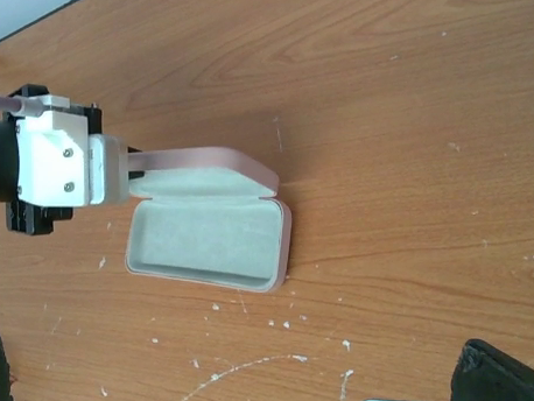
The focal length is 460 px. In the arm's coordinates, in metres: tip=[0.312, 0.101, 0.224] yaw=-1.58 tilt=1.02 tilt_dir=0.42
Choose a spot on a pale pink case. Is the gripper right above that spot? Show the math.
Pale pink case: pixel (210, 223)
Spot straight below the gripper: (444, 376)
Error right in the picture: about -0.160 m
Error up in the picture: about 0.123 m
Picture right, in the arm's axes = (cos(yaw), sin(yaw)) = (cos(-1.58), sin(-1.58)) = (-0.009, -1.000)
Picture up, in the arm's axes = (-sin(yaw), cos(yaw)) = (1.000, -0.009)
Move = error right * picture right + error up * picture up = -0.160 * (-0.009, -1.000) + 0.123 * (1.000, -0.009) = (0.124, 0.159) m
Goal = tip + move = (0.312, 0.101) + (0.124, 0.159) = (0.436, 0.260) m
Length of the move = sqrt(0.124^2 + 0.159^2) = 0.202 m
Lined up (within 0.02 m)? 0.202 >= 0.02, so no
